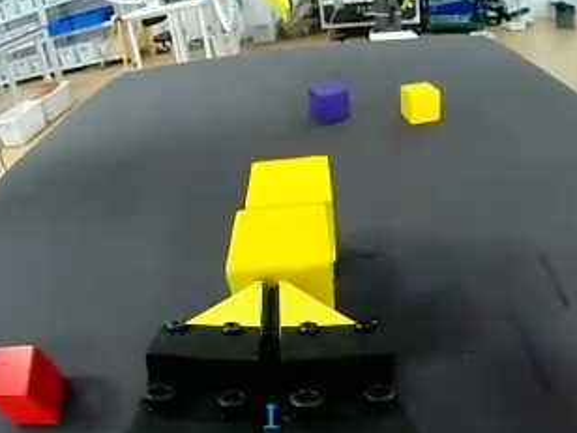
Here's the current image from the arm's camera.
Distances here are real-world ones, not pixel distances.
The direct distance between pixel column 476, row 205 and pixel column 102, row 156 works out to 0.352 m.
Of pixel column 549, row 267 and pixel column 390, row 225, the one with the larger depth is pixel column 390, row 225.
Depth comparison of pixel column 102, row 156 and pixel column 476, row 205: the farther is pixel column 102, row 156.
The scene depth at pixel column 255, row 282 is 0.111 m.
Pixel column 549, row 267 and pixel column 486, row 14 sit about 4.324 m from each other.
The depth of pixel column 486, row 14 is 3.420 m.
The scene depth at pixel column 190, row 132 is 0.401 m.
